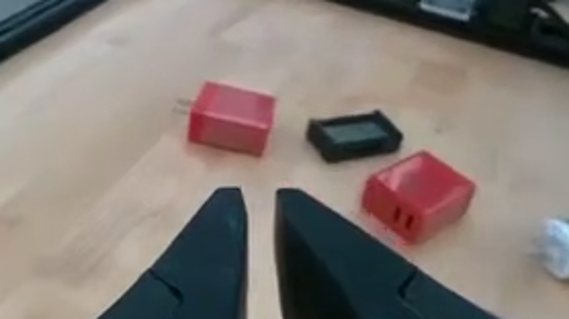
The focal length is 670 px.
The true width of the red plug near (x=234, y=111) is 57 mm.
